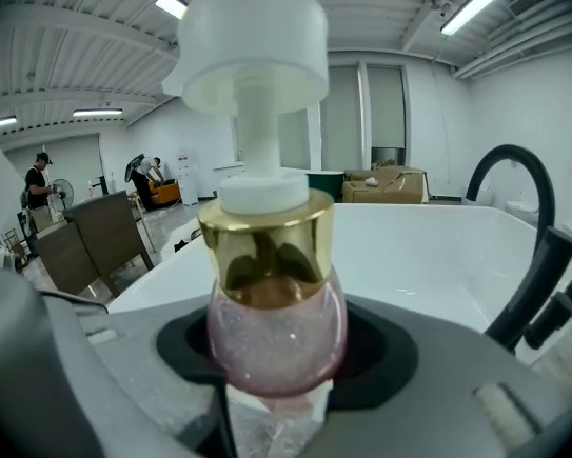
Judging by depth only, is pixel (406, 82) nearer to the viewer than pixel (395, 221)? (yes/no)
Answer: No.
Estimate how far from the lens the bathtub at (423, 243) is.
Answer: About 64 cm.
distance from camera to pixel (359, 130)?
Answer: About 244 cm.
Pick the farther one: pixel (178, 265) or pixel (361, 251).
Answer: Pixel (361, 251).
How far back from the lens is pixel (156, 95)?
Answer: About 243 cm.
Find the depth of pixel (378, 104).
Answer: About 215 cm.
